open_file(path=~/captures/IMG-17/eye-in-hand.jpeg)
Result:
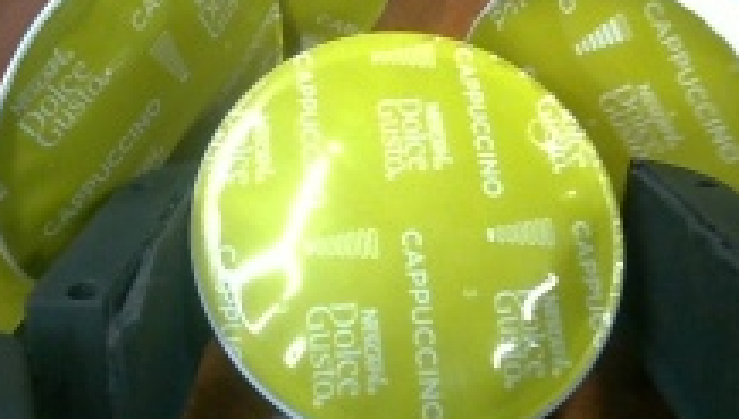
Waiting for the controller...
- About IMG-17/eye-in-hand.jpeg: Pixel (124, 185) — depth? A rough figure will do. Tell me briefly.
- Somewhere near 0.09m.
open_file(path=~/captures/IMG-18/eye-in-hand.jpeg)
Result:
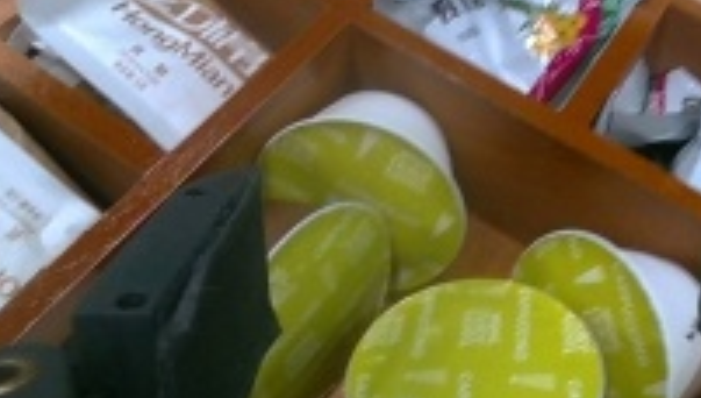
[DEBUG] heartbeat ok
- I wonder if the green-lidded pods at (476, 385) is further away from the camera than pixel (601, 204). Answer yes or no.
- No
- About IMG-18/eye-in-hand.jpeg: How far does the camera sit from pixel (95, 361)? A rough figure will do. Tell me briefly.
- It's about 0.07m away.
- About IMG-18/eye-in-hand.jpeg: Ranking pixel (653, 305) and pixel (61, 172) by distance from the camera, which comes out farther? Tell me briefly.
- Pixel (61, 172) is deeper.
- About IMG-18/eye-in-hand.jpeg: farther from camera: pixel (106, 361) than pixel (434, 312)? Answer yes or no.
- No
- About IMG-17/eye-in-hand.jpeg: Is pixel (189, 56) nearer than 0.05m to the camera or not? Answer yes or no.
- No
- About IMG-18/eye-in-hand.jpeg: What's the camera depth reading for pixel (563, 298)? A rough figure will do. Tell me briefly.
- I'd say 0.17m.
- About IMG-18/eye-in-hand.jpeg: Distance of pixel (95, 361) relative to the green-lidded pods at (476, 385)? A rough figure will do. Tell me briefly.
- Somewhere around 0.10m.
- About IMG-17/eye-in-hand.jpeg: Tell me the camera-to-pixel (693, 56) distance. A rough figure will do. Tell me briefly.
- Estimated at 0.09m.
